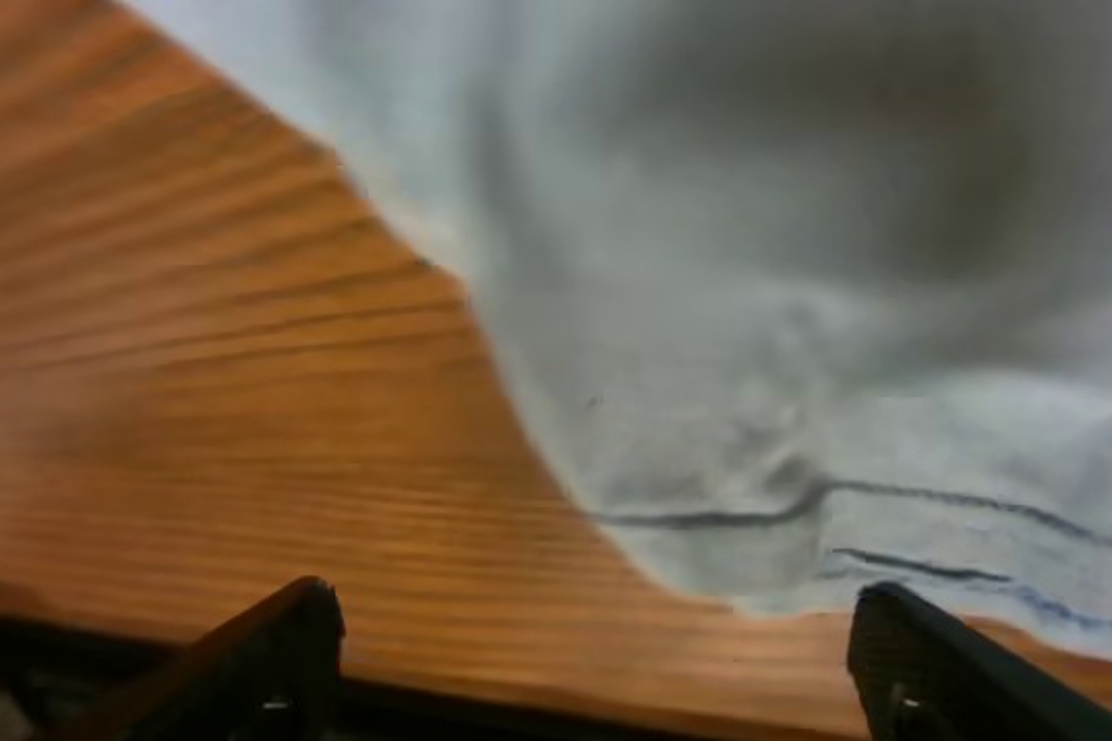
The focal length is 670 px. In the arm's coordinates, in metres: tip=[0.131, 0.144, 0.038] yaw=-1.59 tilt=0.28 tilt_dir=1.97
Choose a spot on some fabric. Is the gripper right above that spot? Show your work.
Fabric: pixel (845, 236)
Where the gripper would land: (658, 416)
Offset right in the image ≈ 0.029 m
Offset up in the image ≈ 0.042 m
Image right, in the arm's axes = (cos(yaw), sin(yaw)) = (cos(-1.59), sin(-1.59)) = (-0.019, -1.000)
Image up, in the arm's axes = (-sin(yaw), cos(yaw)) = (1.000, -0.019)
Move = offset right × image right + offset up × image up = 0.029 × (-0.019, -1.000) + 0.042 × (1.000, -0.019) = (0.041, -0.030) m
New position = tip + move = (0.131, 0.144) + (0.041, -0.030) = (0.172, 0.114) m
Length of the move = √(0.041² + (-0.030)²) = 0.051 m
Lined up (within 0.02 m)? 0.051 ≥ 0.02, so no
